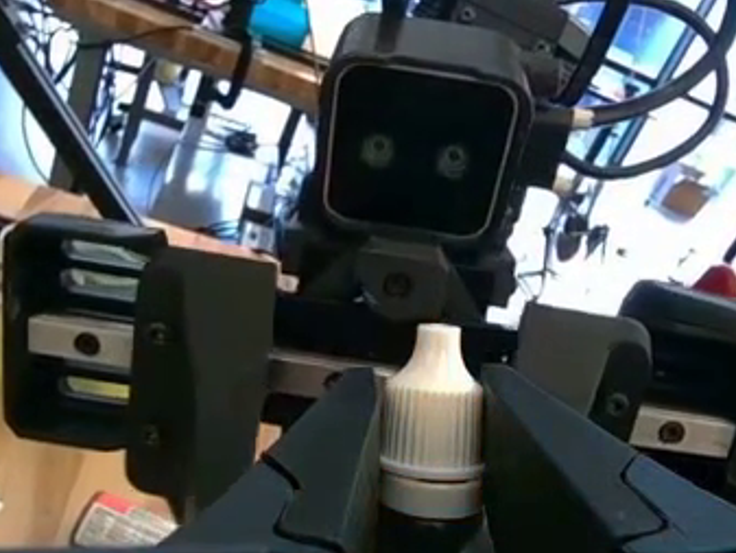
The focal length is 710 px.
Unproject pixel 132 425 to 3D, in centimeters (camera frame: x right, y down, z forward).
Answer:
(-5.2, 3.2, 15.5)

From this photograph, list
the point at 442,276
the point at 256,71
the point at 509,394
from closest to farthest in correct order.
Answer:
1. the point at 509,394
2. the point at 442,276
3. the point at 256,71

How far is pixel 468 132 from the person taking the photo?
169 mm

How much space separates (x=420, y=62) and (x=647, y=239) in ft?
14.99

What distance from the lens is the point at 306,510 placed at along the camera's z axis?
0.06 metres

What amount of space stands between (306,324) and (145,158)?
2.69m

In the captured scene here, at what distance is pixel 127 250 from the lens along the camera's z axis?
0.16 metres

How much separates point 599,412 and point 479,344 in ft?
0.11

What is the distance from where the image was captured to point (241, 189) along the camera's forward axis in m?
2.77

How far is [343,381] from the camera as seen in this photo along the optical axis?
0.10 metres

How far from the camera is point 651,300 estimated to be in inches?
6.37

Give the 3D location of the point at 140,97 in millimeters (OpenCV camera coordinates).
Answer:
(-847, -668, 2656)

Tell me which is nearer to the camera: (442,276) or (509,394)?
(509,394)

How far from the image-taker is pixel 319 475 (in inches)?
2.78

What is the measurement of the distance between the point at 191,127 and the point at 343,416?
9.824ft

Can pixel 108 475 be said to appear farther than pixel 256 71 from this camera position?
No

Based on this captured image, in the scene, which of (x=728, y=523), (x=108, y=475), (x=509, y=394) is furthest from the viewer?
(x=108, y=475)

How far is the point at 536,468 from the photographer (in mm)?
77

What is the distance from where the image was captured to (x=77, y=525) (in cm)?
39.1

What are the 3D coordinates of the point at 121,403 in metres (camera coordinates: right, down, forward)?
(-0.063, 0.032, 0.180)

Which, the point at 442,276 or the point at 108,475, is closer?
the point at 442,276

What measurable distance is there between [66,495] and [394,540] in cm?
39.8

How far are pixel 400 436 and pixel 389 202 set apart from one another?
0.309 feet
